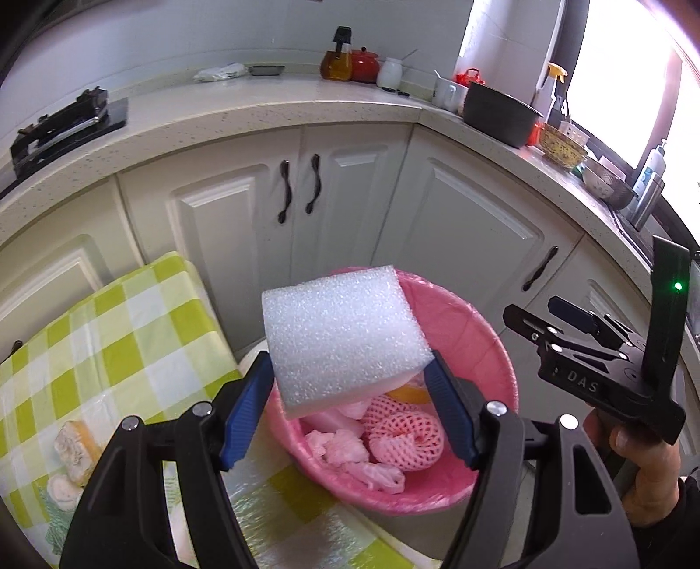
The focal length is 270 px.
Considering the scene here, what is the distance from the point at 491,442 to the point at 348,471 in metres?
0.256

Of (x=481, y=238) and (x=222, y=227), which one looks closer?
(x=222, y=227)

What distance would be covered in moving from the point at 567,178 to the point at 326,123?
0.555 metres

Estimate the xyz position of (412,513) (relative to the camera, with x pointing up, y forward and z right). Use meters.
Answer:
(-0.160, 0.139, 0.046)

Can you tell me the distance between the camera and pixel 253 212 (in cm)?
43.4

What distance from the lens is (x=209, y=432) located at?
65mm

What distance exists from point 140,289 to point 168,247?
3.41 inches

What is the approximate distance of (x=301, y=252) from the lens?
1.983 feet

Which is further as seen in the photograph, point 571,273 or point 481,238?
point 481,238

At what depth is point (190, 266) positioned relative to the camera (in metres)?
0.366

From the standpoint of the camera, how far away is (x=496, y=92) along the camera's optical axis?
1.176 feet

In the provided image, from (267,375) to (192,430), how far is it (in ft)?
0.139

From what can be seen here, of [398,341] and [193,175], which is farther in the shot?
[193,175]

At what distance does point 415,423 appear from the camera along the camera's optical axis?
0.275 m

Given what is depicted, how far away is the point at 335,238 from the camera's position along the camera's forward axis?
661 mm

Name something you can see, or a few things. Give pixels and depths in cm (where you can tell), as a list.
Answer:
- green checked cloth (109, 341)
- pink-lined trash bin (476, 346): 27.9 cm
- white foam block (345, 337): 10.1 cm

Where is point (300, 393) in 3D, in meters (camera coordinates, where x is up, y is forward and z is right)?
(-0.038, 0.092, -0.017)

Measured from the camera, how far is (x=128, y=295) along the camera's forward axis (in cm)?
28.1
